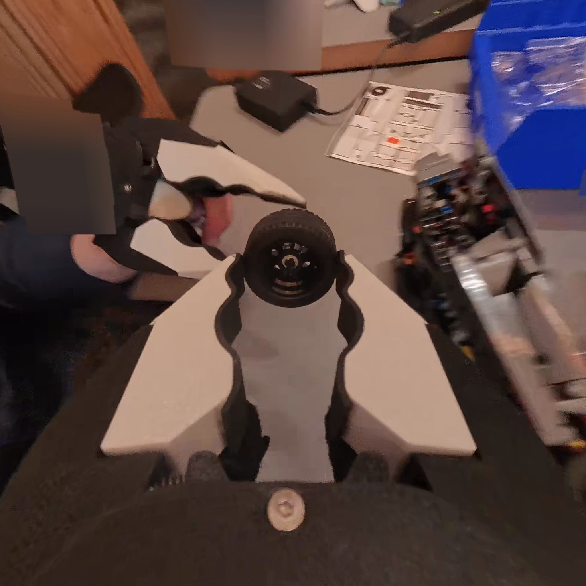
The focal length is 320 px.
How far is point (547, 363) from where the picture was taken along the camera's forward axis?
162 millimetres

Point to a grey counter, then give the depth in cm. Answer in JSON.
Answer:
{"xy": [363, 227], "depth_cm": 35.0}

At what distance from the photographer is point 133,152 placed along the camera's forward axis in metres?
0.21

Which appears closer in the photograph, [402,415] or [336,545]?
[336,545]

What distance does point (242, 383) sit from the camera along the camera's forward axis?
76 mm

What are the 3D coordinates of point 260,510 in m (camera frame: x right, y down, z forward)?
(-0.005, 0.033, 0.050)

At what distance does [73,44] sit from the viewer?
0.42 metres

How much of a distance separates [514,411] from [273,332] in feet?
0.84

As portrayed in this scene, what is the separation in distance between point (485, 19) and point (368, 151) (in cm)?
18.9

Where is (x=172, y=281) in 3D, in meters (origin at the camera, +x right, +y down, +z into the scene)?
(-0.136, -0.014, 0.361)

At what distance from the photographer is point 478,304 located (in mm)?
174

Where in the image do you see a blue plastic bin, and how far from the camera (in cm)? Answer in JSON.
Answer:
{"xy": [570, 70], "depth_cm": 35.5}

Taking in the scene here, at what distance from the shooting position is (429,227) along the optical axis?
22.5cm

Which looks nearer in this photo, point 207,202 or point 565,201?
point 207,202

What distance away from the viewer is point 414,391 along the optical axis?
74 millimetres

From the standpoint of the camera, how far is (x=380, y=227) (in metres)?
0.35

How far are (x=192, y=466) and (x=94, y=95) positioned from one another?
512 millimetres

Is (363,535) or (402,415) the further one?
(402,415)

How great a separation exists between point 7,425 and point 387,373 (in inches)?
16.38
